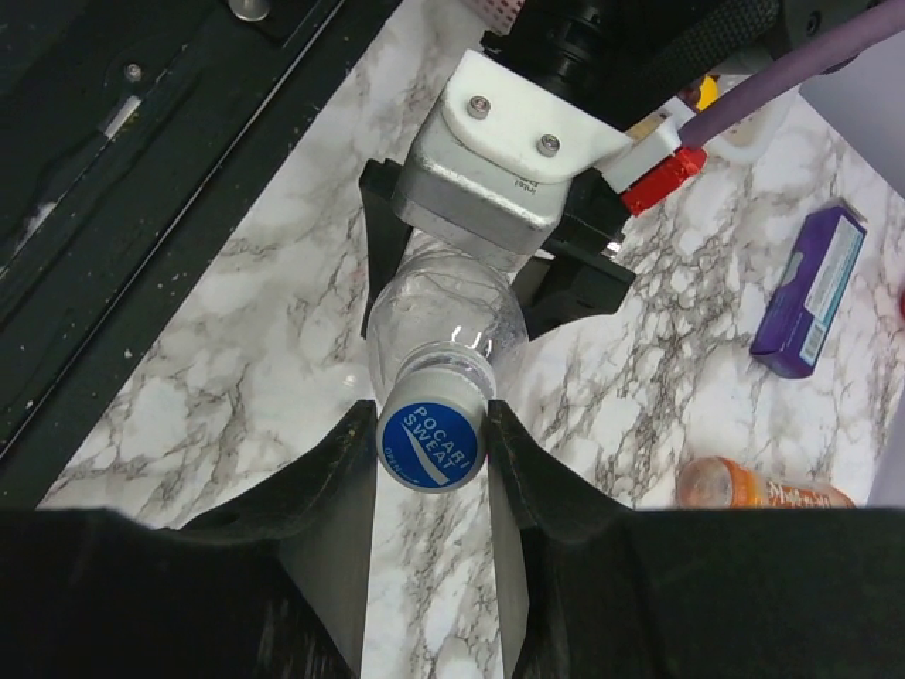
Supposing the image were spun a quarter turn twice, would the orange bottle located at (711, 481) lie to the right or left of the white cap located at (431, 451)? Left
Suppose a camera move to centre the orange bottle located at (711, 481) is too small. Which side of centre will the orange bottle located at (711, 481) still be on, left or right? Right
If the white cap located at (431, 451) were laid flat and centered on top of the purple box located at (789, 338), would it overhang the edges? No
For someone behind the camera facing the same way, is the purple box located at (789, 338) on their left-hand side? No
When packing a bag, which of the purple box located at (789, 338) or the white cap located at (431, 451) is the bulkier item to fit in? The purple box
